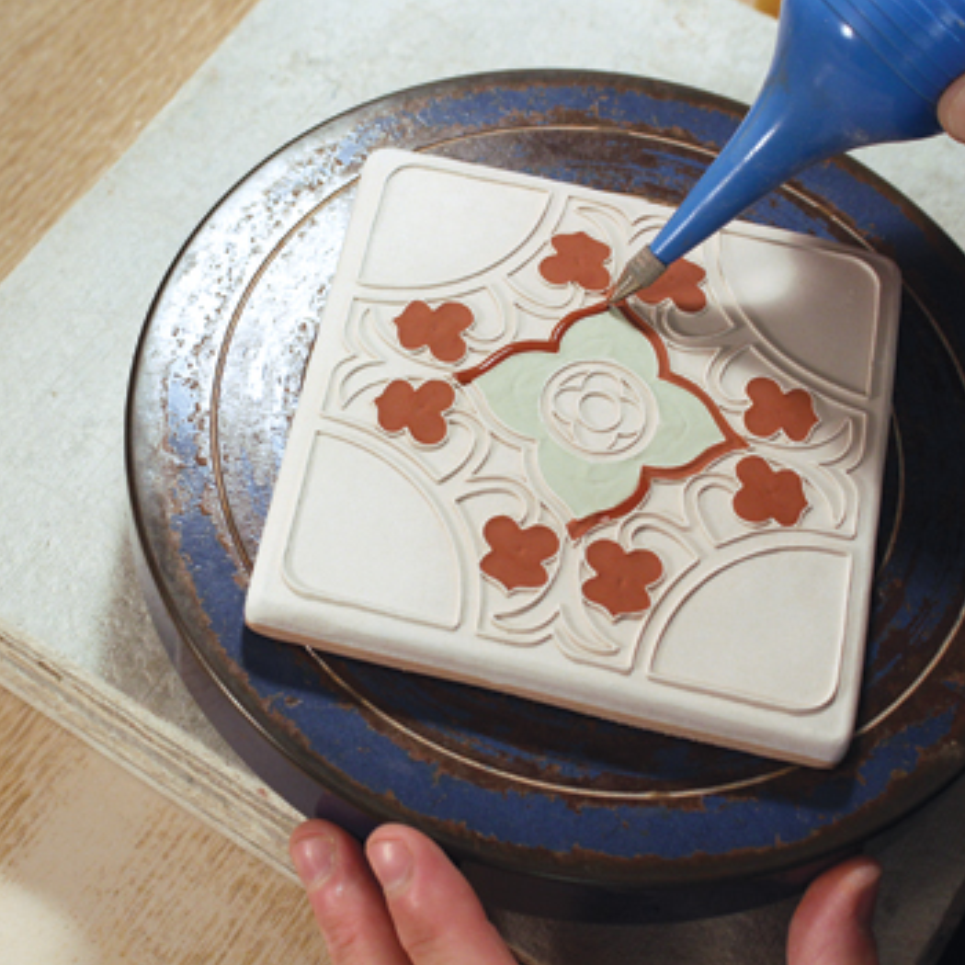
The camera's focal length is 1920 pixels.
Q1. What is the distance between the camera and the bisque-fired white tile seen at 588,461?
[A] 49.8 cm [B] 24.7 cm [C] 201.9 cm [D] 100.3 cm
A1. A

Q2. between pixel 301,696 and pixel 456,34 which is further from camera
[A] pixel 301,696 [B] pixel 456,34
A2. B

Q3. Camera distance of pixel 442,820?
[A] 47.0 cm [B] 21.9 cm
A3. A

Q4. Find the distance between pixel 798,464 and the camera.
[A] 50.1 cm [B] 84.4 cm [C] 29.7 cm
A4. A

